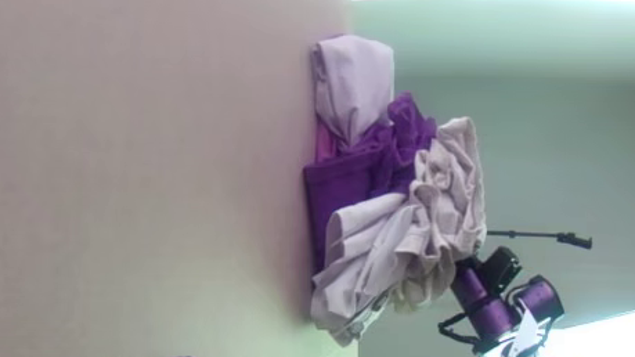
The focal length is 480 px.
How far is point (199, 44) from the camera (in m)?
0.345
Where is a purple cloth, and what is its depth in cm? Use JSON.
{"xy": [372, 168], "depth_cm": 58.1}
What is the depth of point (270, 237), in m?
0.491
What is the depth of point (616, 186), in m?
1.803
